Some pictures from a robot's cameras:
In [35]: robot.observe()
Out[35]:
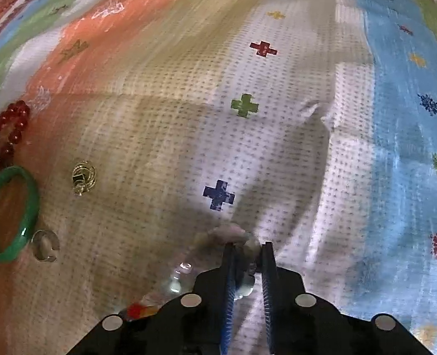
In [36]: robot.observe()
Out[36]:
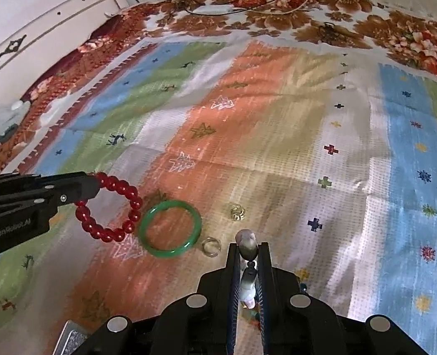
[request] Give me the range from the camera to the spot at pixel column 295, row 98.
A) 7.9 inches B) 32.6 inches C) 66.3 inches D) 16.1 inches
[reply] D)
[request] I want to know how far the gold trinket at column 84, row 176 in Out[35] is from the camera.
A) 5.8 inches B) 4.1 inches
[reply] A)
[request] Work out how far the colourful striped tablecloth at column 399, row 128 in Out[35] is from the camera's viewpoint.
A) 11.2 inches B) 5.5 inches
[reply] B)
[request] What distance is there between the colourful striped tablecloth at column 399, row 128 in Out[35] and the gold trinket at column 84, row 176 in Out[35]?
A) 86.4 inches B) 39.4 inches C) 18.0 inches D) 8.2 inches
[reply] D)
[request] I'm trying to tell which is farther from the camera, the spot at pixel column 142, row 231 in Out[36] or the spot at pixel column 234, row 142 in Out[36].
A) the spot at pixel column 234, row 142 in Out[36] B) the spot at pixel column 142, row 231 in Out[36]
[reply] A)
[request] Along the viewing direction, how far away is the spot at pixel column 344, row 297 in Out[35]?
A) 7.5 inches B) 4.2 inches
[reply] B)
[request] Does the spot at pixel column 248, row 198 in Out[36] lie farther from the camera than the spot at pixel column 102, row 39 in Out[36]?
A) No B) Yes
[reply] A)
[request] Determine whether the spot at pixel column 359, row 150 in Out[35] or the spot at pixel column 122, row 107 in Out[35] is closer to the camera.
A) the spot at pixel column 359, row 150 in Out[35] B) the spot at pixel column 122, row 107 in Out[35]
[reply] A)
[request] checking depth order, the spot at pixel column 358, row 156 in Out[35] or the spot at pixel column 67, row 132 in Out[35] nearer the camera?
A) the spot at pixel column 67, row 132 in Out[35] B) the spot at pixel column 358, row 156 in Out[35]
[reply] B)
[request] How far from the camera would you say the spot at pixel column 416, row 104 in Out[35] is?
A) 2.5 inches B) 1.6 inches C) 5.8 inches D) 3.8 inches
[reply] C)
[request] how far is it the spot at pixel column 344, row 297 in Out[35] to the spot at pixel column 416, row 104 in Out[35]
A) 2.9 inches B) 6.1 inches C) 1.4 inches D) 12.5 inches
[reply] B)
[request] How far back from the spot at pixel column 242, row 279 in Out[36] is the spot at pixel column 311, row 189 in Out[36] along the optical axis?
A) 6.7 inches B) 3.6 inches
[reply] A)
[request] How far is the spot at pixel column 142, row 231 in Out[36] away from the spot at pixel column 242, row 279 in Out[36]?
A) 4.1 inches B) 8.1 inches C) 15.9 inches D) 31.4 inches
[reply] B)
